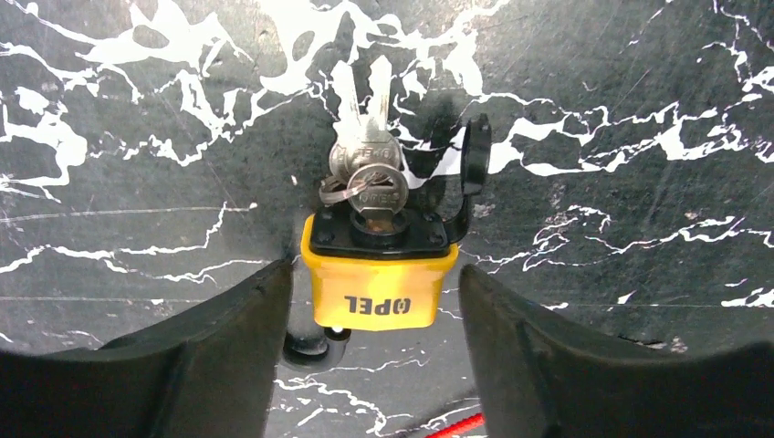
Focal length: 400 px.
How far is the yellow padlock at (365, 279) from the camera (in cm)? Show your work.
Actual size ≈ 4.4 cm
Opposite edges: (309, 268), (439, 295)
Size in the image = √((439 − 309)² + (295 − 268)²) = 133 px
Depth = focal length × actual size ÷ size in the image = 400 × 4.4 ÷ 133 = 13.2 cm
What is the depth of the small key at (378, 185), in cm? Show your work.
Actual size ≈ 1.7 cm
Opposite edges: (378, 163), (378, 220)
Size in the image = 220 − 163 = 57 px
Depth = focal length × actual size ÷ size in the image = 400 × 1.7 ÷ 57 = 11.9 cm
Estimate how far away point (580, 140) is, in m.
0.14
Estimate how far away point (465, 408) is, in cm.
20.5
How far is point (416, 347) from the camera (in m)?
0.18
